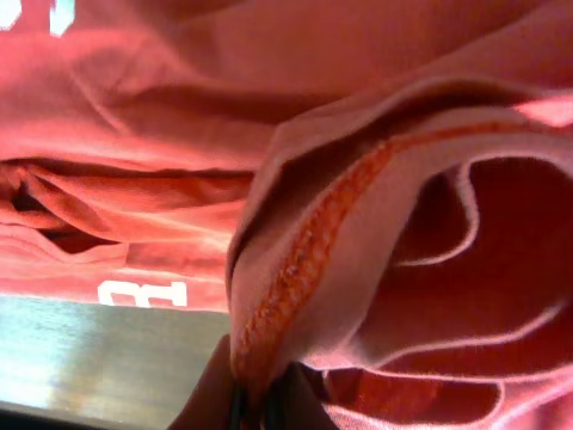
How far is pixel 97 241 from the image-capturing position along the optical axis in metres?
0.171

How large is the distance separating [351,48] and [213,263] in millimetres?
112

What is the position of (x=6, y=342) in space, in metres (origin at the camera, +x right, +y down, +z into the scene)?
(-0.204, 0.093, 0.264)

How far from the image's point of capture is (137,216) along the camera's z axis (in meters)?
0.159

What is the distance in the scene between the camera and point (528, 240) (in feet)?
0.497

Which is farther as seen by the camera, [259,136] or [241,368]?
[259,136]

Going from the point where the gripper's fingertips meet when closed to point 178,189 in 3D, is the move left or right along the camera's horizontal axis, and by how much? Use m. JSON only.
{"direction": "left", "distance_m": 0.034}

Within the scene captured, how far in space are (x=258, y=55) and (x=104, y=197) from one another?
83 millimetres

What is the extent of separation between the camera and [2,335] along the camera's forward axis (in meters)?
0.259

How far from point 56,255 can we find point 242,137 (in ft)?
0.335

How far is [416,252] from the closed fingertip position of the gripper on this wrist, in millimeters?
73

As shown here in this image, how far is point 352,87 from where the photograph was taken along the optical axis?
12.9 centimetres

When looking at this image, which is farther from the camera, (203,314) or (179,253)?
(203,314)

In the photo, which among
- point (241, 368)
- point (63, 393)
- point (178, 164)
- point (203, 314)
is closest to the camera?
point (241, 368)

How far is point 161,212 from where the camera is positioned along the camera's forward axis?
0.499 feet

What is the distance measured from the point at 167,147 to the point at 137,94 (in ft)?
0.068

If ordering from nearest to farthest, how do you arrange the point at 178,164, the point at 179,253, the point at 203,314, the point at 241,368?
1. the point at 241,368
2. the point at 178,164
3. the point at 179,253
4. the point at 203,314

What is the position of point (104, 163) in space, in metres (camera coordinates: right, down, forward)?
(-0.072, -0.020, 0.147)

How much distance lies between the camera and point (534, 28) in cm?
11.9

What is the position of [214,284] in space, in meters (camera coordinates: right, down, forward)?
(-0.037, 0.036, 0.197)

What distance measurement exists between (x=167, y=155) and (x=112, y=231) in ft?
0.163

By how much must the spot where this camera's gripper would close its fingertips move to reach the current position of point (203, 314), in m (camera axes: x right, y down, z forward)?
(-0.042, 0.026, 0.137)

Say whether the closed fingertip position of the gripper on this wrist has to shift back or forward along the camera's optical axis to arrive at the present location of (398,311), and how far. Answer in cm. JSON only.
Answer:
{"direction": "forward", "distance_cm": 5.1}

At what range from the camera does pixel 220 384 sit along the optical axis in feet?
0.218

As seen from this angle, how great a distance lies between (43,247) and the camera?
0.528 feet

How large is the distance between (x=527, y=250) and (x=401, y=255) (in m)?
0.051

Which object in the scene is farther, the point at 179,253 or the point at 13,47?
the point at 179,253
